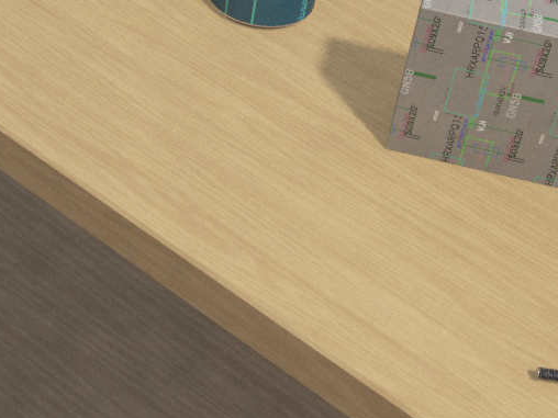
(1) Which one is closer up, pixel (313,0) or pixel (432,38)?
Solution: pixel (432,38)
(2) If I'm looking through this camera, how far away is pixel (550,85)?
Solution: 79.4 cm
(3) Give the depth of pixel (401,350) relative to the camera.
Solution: 72.4 cm
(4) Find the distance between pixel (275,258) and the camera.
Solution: 76.0 cm
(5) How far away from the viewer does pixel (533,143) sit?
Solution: 81.9 cm
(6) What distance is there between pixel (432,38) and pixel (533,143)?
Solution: 8.3 cm
